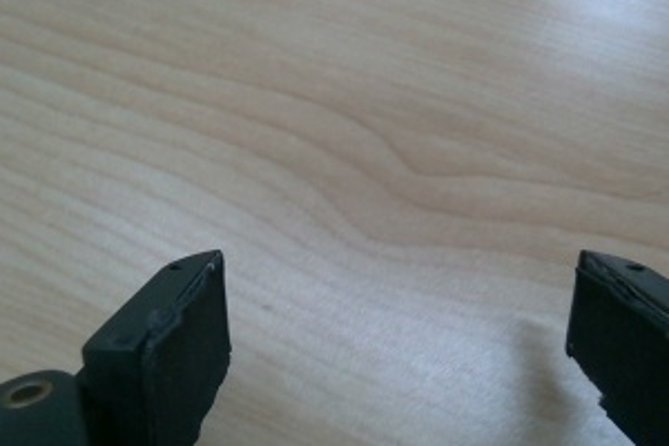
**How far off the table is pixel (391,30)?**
roughly 0.0 cm

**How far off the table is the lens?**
roughly 11.6 cm

